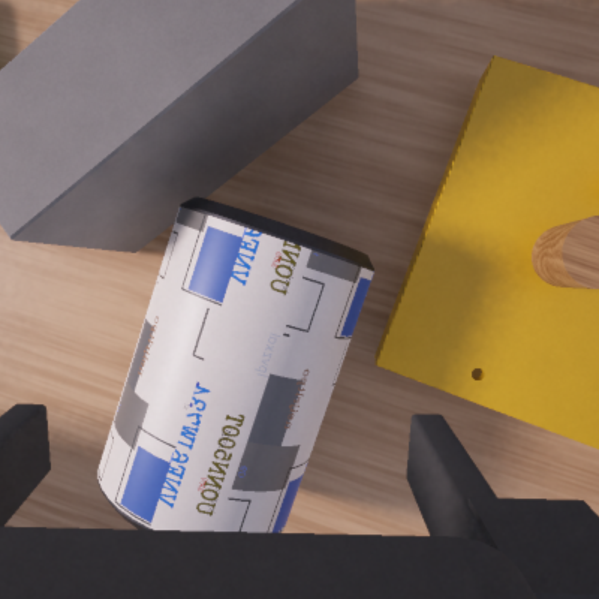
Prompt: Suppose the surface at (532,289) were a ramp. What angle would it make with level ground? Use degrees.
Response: 0

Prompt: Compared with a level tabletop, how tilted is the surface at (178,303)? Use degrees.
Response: 30

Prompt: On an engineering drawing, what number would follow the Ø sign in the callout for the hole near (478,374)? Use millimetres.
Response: 5

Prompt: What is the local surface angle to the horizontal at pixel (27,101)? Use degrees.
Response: 0

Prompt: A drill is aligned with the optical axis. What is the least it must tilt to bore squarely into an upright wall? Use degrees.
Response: 83

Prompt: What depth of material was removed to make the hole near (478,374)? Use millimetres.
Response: 5

